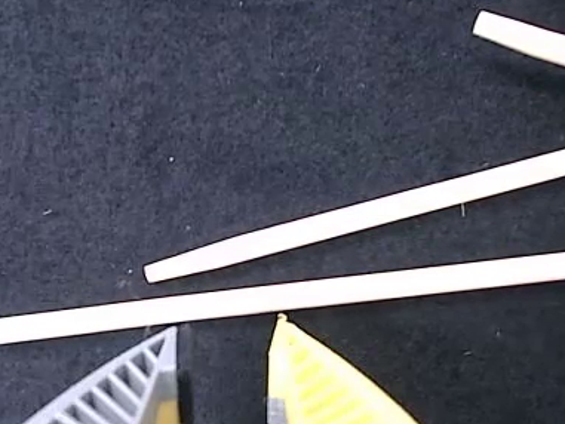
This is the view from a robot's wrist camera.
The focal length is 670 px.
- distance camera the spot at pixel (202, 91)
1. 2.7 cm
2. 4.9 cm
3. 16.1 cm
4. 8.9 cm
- 3. 16.1 cm
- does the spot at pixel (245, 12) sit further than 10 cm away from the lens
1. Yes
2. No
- 1. Yes
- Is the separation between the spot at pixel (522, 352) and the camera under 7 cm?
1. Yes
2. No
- 2. No
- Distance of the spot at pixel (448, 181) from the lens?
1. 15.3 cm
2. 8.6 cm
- 1. 15.3 cm
